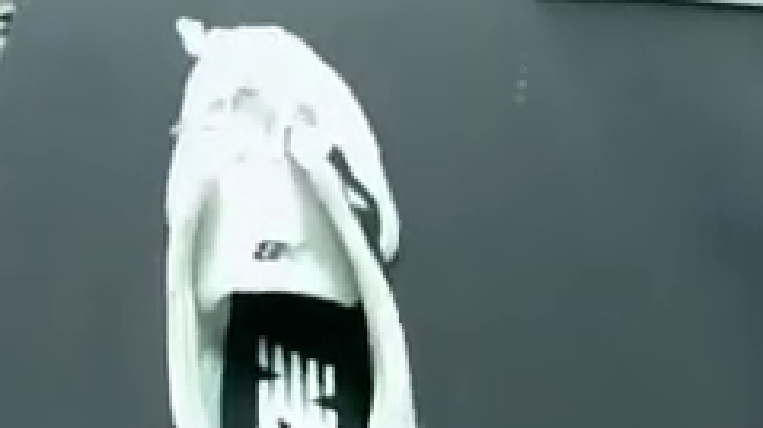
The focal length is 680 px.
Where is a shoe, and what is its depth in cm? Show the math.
Position in the image: (295, 423)
Edges: (166, 302), (389, 284)
Apparent size = √((389 − 166)² + (302 − 284)²) = 224 px
True size ≈ 7.8 cm
Distance from the camera = focal length × true size / apparent size = 680 × 7.8 / 224 = 23.7 cm
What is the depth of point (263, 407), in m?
0.255
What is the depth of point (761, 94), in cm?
44.8
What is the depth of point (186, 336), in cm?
22.4
